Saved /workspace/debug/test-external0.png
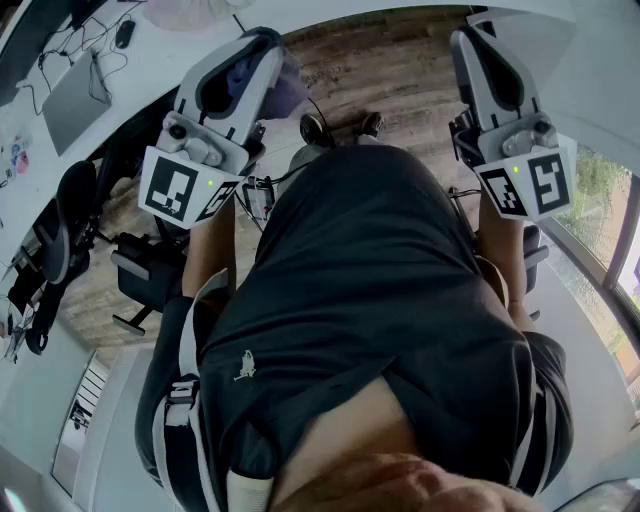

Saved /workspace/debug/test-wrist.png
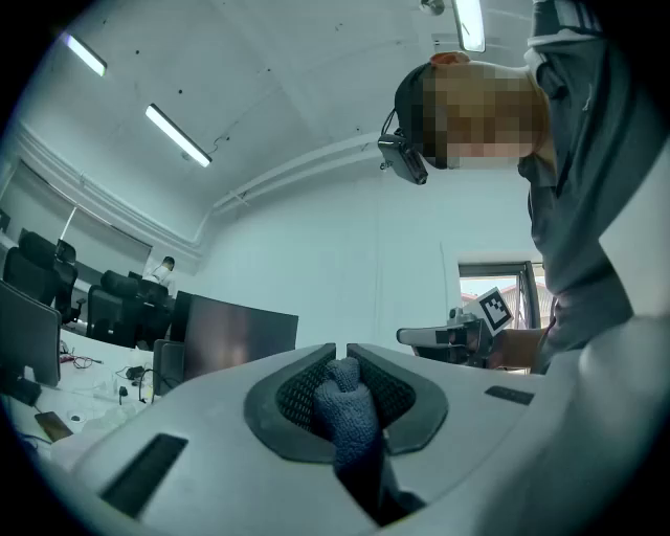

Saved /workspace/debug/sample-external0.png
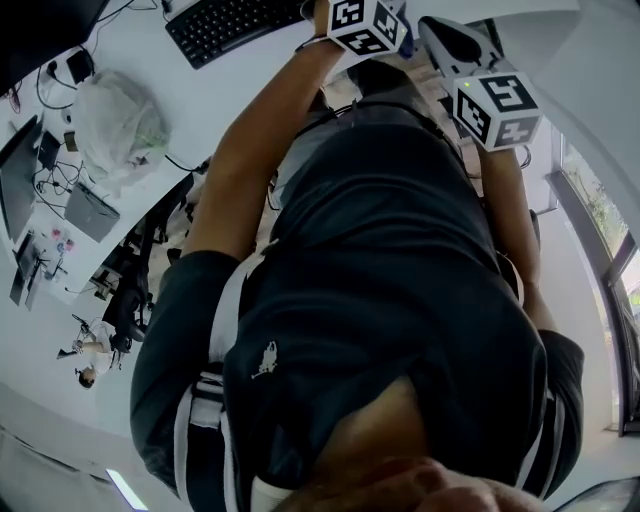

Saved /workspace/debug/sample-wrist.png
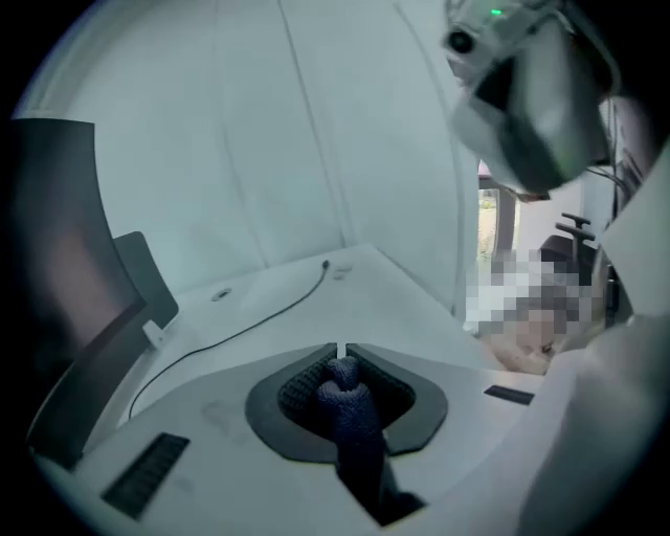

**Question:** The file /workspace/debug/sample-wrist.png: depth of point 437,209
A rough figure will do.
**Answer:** 0.5 m

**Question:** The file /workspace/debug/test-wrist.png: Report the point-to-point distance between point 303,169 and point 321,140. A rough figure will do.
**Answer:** 0.5 m

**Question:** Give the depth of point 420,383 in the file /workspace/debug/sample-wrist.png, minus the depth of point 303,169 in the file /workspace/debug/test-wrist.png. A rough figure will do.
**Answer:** -1.7 m

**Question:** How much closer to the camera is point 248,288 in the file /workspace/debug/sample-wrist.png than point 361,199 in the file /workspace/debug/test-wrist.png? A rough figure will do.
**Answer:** 1.2 m

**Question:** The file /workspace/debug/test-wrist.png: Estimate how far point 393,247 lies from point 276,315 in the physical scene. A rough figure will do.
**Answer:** 1.0 m

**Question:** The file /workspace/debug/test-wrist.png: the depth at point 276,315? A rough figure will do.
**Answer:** 0.8 m

